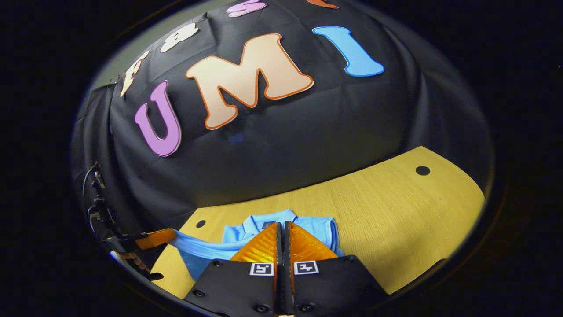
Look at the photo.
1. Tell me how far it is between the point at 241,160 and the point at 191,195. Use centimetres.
32.4 centimetres.
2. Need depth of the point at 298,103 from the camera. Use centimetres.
35.3 centimetres.
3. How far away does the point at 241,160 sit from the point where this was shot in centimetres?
43.8 centimetres.
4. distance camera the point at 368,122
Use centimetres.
36.4 centimetres.
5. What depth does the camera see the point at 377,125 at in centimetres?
36.7 centimetres.
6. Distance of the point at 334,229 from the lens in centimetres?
26.3 centimetres.
